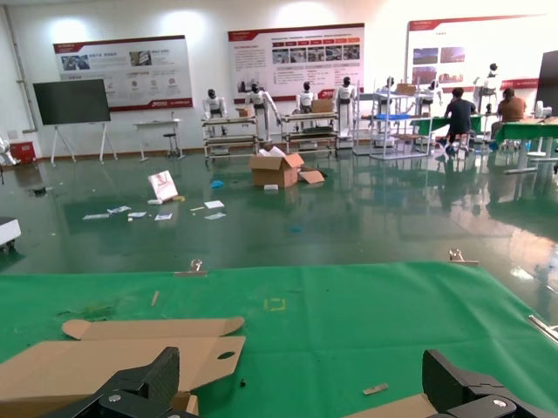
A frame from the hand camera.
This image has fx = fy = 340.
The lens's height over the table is 34.2 centimeters.
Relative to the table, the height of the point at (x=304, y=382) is 0.0 centimeters.
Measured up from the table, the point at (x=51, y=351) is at 1.6 centimeters.
